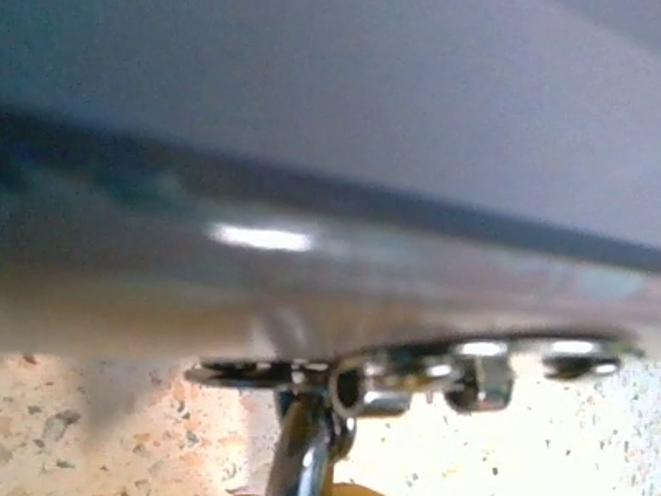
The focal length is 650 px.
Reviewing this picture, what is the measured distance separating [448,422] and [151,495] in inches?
2.82

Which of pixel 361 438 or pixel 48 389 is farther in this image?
pixel 361 438

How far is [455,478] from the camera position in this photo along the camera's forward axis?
143 millimetres

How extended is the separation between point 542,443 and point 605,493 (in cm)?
3.1

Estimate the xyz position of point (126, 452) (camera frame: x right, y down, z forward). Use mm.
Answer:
(-33, 33, 99)

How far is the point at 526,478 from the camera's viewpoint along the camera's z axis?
0.158 meters

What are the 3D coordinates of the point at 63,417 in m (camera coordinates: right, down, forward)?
(-0.041, 0.026, 0.094)

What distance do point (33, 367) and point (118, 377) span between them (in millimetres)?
13

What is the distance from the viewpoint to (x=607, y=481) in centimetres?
17.9

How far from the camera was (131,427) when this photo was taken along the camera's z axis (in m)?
0.100

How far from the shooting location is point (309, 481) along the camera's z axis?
0.068 metres

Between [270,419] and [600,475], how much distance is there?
10.9cm

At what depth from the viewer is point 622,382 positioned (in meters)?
0.193

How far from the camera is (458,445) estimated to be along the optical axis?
0.478ft

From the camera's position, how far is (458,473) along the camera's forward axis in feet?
0.473
